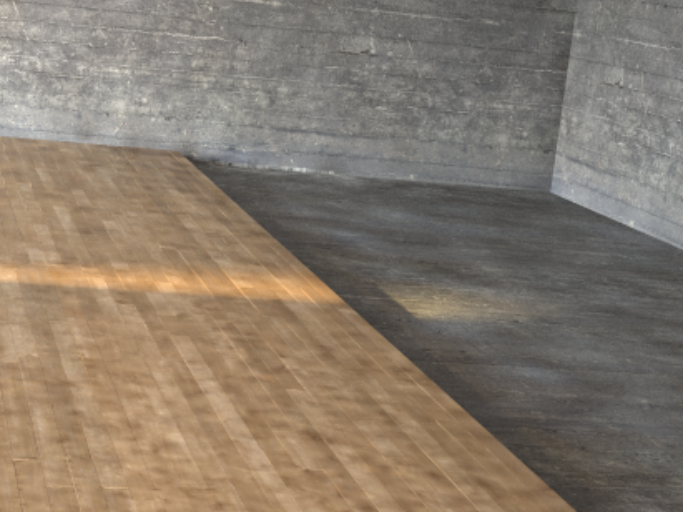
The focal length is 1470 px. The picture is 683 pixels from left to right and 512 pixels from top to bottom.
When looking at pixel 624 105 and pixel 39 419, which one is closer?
pixel 39 419

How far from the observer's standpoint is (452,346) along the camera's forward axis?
6550mm

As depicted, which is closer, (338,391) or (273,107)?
(338,391)

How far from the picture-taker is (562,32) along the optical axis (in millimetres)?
11498

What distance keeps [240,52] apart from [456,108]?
1.76m

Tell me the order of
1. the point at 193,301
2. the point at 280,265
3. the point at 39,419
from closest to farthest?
the point at 39,419 → the point at 193,301 → the point at 280,265

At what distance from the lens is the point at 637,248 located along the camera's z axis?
9689mm

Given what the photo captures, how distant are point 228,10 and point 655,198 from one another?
328 centimetres

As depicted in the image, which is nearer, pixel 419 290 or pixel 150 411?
pixel 150 411

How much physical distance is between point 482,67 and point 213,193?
3.08 meters

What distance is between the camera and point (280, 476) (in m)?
4.42

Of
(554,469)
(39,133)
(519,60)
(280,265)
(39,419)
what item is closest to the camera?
(39,419)

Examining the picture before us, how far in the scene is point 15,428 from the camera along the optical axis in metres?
4.48

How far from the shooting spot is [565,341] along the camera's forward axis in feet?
22.7

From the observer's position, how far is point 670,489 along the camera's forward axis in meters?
5.09

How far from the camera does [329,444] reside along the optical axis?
4.77 meters

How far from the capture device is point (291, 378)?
214 inches

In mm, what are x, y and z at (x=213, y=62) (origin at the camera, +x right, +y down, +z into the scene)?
(-941, -1431, 10787)

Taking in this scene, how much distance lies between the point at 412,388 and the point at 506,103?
6276mm

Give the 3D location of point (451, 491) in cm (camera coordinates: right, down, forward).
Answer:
(32, 69, 452)

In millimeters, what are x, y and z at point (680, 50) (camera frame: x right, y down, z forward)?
(2231, -1371, 9990)

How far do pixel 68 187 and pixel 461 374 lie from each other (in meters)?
3.49

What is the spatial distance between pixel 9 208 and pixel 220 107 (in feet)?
10.7
